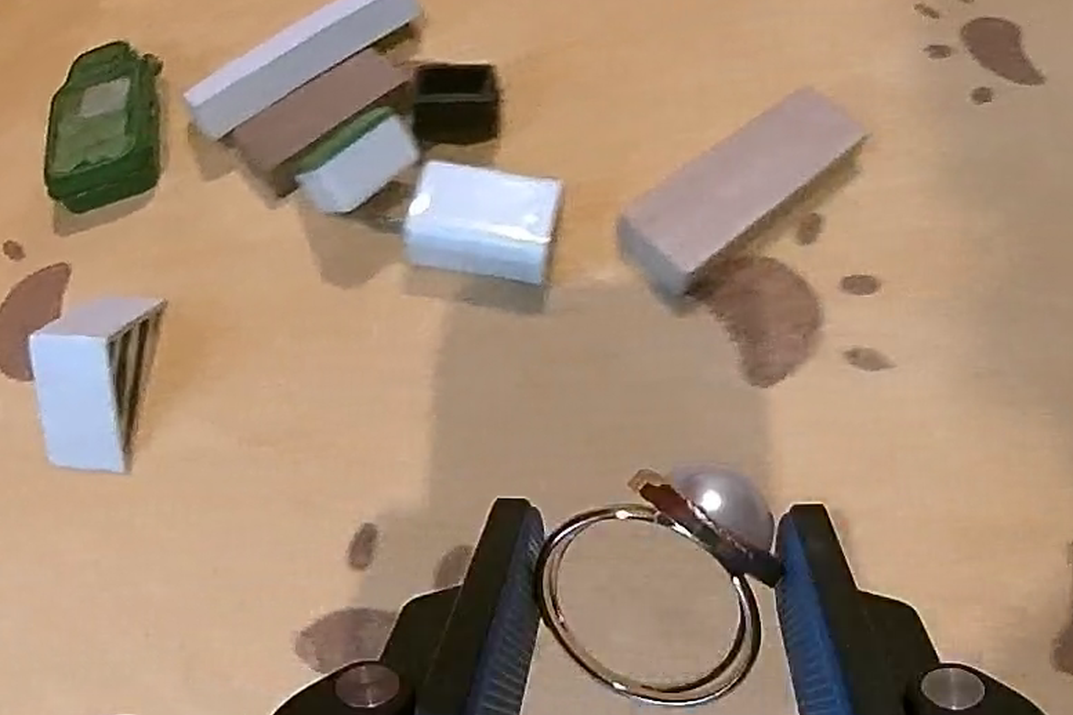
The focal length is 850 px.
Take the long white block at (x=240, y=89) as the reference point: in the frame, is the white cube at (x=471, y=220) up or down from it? down
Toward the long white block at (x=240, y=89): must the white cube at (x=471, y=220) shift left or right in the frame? left
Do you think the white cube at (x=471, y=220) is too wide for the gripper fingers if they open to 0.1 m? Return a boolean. False
